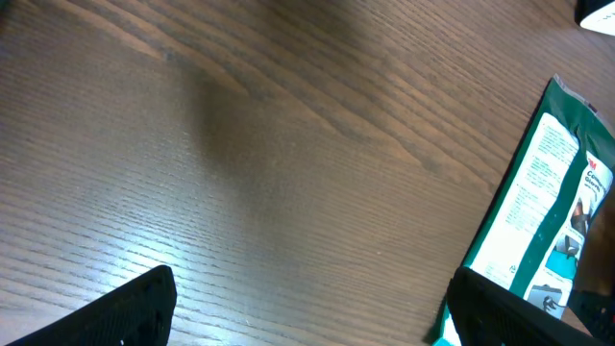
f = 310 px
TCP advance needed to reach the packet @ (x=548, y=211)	19.6 cm.
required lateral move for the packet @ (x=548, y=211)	Right.
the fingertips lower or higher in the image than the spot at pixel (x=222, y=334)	Higher.
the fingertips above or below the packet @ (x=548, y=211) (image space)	Below.
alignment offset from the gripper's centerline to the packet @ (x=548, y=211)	Right by 24.3 cm, then down by 10.2 cm.
